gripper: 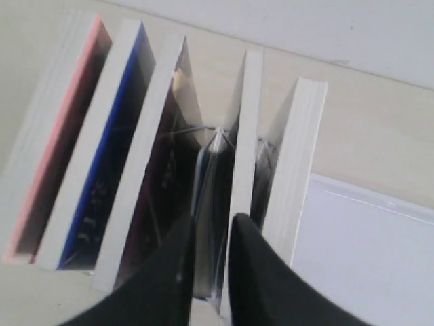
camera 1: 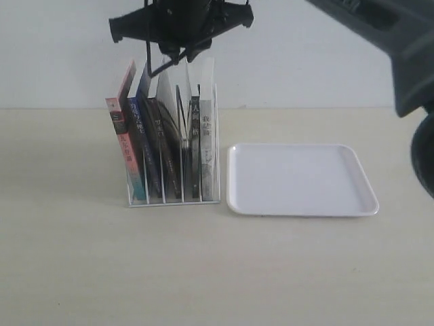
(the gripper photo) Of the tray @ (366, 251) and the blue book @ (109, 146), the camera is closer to the blue book.
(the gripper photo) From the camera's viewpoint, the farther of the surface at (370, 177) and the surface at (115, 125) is the surface at (370, 177).
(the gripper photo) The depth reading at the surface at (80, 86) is 19.0 cm.
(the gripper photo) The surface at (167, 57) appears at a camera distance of 19.2 cm.
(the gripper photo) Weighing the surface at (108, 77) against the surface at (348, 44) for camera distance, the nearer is the surface at (108, 77).
